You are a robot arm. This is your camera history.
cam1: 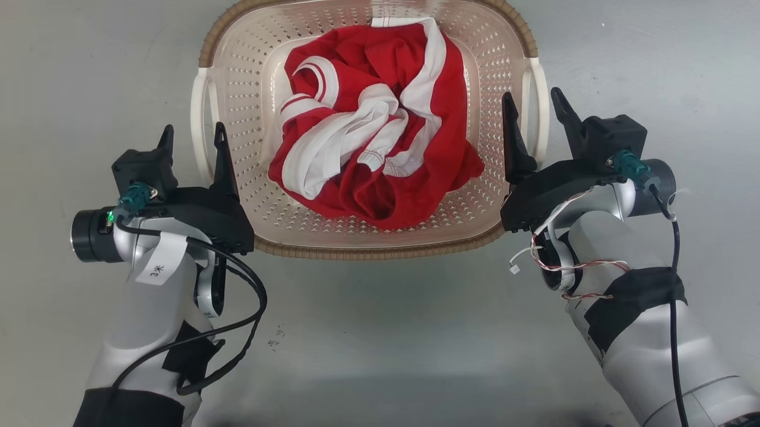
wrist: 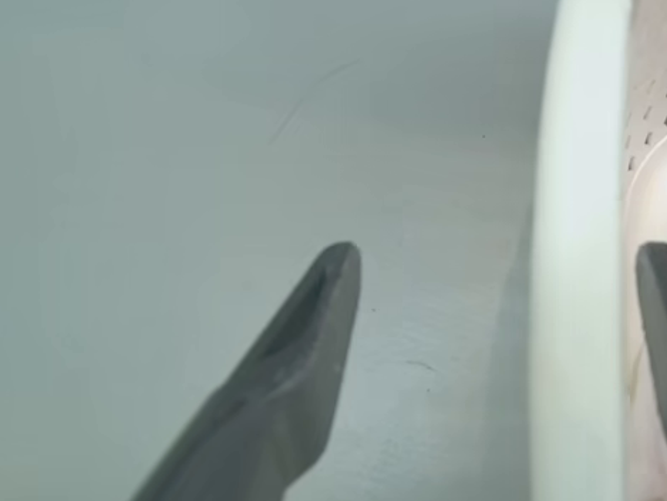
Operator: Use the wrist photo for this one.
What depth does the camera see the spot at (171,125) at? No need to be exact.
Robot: approx. 281 mm
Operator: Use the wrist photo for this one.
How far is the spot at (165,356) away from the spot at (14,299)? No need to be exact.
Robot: approx. 62 mm
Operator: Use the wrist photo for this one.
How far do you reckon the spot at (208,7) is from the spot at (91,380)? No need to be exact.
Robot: approx. 148 mm
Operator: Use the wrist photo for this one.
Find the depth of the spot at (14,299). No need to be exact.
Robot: approx. 280 mm
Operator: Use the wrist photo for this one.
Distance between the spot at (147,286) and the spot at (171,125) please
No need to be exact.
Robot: approx. 62 mm
